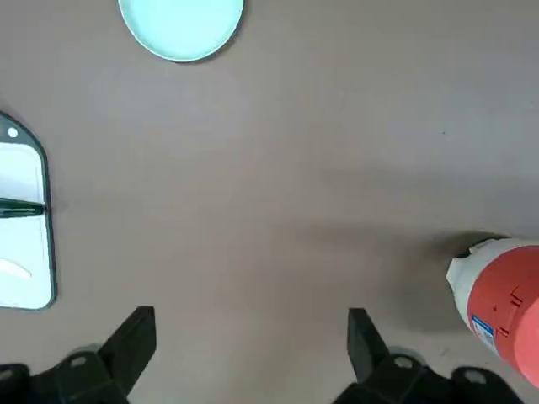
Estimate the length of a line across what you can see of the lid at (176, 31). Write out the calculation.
True size ≈ 15.6 cm
Edge pixels: (130, 31), (234, 31)
Size in pixels = 234 - 130 = 104 px
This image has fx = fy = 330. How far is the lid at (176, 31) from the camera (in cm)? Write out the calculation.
Depth = focal length * true size / size in pixels = 330 * 15.6 / 104 = 49.5 cm
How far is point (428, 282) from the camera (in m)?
0.567
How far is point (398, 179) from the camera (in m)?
0.531
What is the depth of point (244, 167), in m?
0.537
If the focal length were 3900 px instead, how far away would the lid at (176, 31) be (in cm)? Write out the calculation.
Depth = focal length * true size / size in pixels = 3900 * 15.6 / 104 = 585.0 cm
